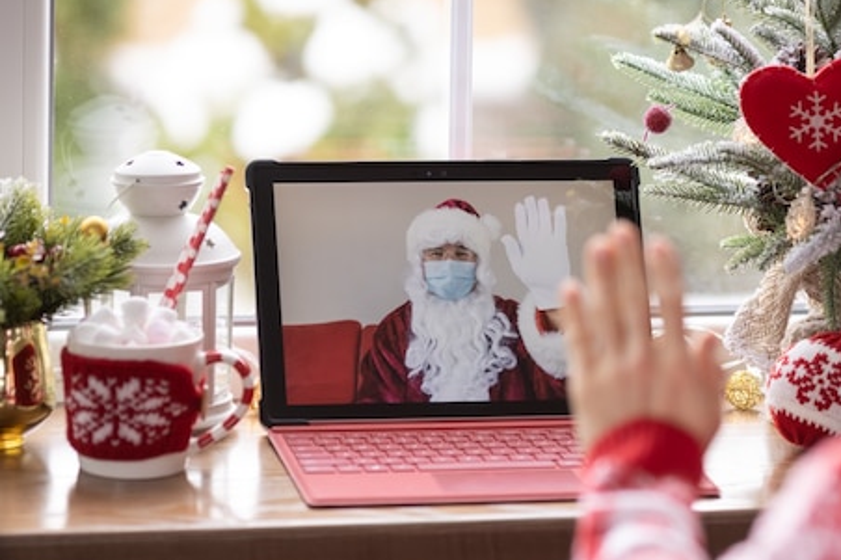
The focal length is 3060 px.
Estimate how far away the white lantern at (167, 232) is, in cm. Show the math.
Edges: (120, 162), (234, 406)
Real size ≈ 20.6 cm
Size in the image = √((234 - 120)² + (406 - 162)²) = 269 px
Distance = focal length × real size / size in the image = 3060 × 20.6 / 269 = 234.3 cm
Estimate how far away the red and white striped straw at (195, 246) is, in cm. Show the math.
Edges: (226, 167), (167, 306)
Real size ≈ 11.3 cm
Size in the image = √((226 - 167)² + (306 - 167)²) = 151 px
Distance = focal length × real size / size in the image = 3060 × 11.3 / 151 = 229.0 cm
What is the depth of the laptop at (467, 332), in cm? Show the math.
Edges: (250, 223), (639, 223)
Real size ≈ 29.7 cm
Size in the image = 639 - 250 = 389 px
Distance = focal length × real size / size in the image = 3060 × 29.7 / 389 = 233.6 cm
